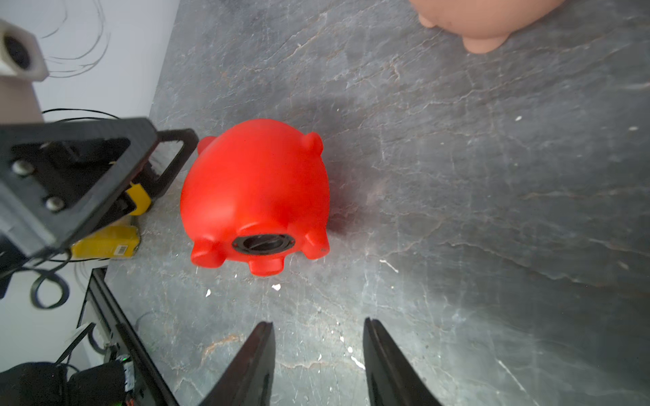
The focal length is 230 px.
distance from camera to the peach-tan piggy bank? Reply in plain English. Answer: Along the camera's viewing axis, the peach-tan piggy bank is 4.9 in out.
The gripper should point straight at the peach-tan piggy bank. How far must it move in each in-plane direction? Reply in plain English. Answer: Depth aside, aligning with the peach-tan piggy bank needs a move of 3.3 in right and 4.5 in up.
